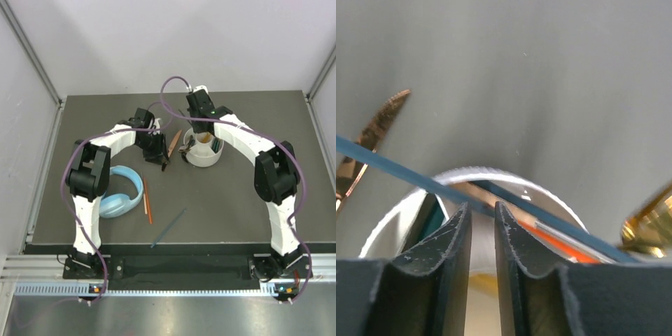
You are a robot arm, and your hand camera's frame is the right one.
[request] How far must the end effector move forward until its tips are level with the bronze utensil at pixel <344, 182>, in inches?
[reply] Roughly 2.5 in.
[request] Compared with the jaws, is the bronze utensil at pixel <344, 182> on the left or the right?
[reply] Left.
